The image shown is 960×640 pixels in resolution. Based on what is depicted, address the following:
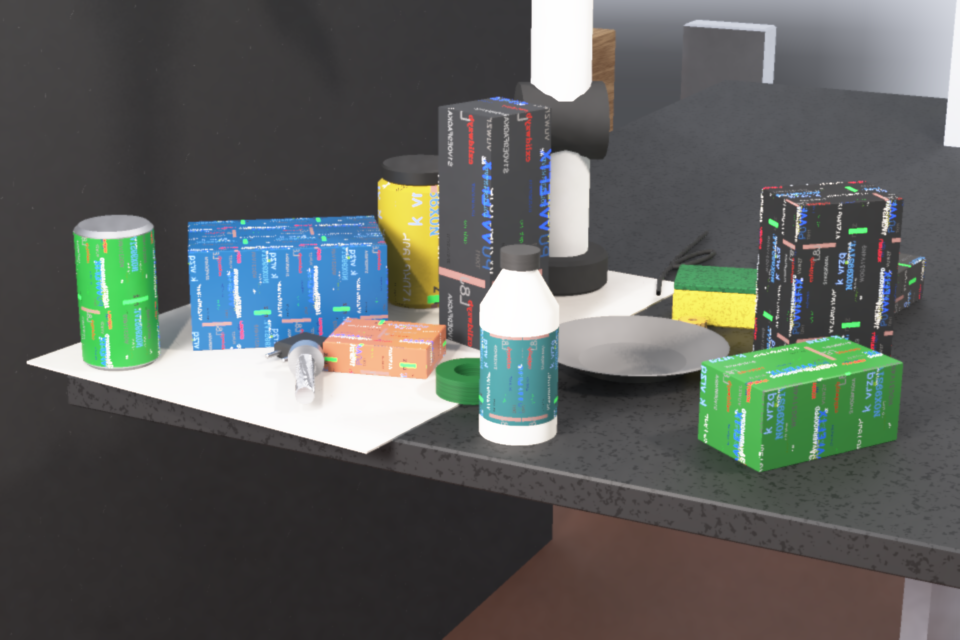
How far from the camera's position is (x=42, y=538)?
6.287ft

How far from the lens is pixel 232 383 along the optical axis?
140.9 centimetres

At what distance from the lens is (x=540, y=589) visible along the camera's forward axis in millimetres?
3091

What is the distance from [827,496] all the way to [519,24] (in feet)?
5.78

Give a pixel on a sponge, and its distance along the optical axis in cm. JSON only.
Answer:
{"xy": [716, 295], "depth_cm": 155.8}

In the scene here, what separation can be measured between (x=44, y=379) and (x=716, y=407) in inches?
35.37

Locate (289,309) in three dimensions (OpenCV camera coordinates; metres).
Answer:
(-0.168, -0.009, 1.491)

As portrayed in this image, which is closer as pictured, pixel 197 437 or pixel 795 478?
pixel 795 478

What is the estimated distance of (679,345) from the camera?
1488mm

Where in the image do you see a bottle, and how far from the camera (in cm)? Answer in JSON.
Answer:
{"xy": [519, 352], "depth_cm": 126.4}

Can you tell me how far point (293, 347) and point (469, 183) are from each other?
0.21 m

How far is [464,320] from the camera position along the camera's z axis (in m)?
1.50

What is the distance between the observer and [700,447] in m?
1.28

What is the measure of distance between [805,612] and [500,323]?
1909 mm

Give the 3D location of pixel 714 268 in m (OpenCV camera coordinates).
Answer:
(0.223, -0.049, 1.613)

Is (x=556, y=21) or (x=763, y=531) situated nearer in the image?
(x=763, y=531)

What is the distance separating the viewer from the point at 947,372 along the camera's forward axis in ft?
4.76

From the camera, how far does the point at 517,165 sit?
4.772 ft

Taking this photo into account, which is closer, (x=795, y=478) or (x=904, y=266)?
(x=795, y=478)
